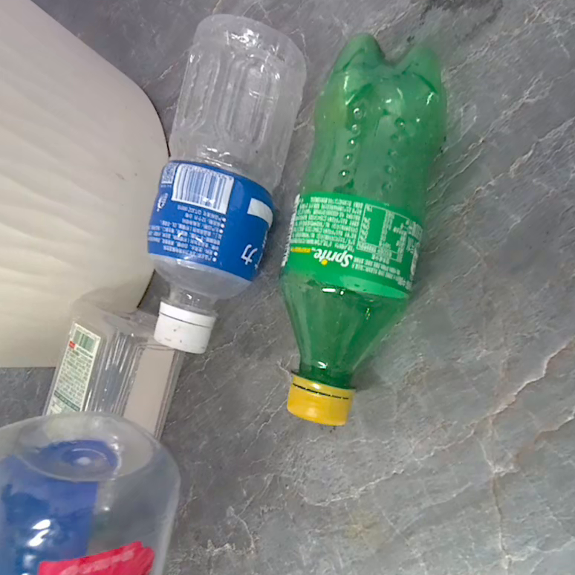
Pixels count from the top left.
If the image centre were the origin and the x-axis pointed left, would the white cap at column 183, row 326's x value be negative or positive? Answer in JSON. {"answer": "positive"}
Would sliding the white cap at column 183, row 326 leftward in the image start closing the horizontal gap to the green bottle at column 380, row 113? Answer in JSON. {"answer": "no"}
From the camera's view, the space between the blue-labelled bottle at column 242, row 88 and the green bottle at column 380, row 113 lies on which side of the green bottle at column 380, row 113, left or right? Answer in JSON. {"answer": "left"}
